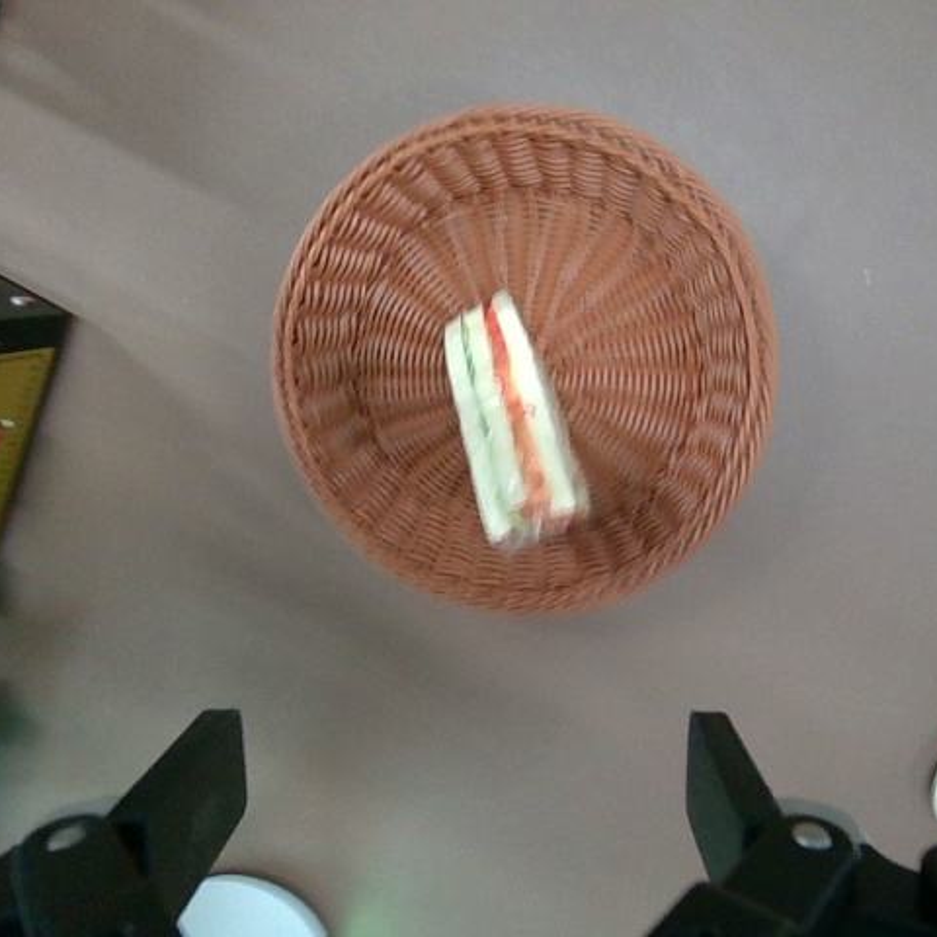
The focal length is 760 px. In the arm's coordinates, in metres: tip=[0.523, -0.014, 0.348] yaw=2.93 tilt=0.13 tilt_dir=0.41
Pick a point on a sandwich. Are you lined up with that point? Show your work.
Sandwich: pixel (514, 428)
Going straight down, the gripper lands at: (549, 472)
Offset right in the image ≈ -0.020 m
Offset up in the image ≈ 0.019 m
Image right, in the arm's axes = (cos(yaw), sin(yaw)) = (cos(2.93), sin(2.93)) = (-0.978, 0.210)
Image up, in the arm's axes = (-sin(yaw), cos(yaw)) = (-0.210, -0.978)
Move = offset right * image right + offset up * image up = -0.020 * (-0.978, 0.210) + 0.019 * (-0.210, -0.978) = (0.016, -0.023) m
Goal = tip + move = (0.523, -0.014) + (0.016, -0.023) = (0.539, -0.037) m
Length of the move = sqrt(0.016^2 + (-0.023)^2) = 0.028 m
Lined up (within 0.02 m)? 0.028 >= 0.02, so no
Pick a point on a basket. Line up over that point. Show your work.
Basket: pixel (680, 291)
Going straight down, the gripper lands at: (549, 472)
Offset right in the image ≈ 0.072 m
Offset up in the image ≈ 0.089 m
Image right, in the arm's axes = (cos(yaw), sin(yaw)) = (cos(2.93), sin(2.93)) = (-0.978, 0.210)
Image up, in the arm's axes = (-sin(yaw), cos(yaw)) = (-0.210, -0.978)
Move = offset right * image right + offset up * image up = 0.072 * (-0.978, 0.210) + 0.089 * (-0.210, -0.978) = (-0.089, -0.072) m
Goal = tip + move = (0.523, -0.014) + (-0.089, -0.072) = (0.434, -0.086) m
Length of the move = sqrt((-0.089)^2 + (-0.072)^2) = 0.114 m
Lined up before the move (within 0.02 m)? 0.114 >= 0.02, so no
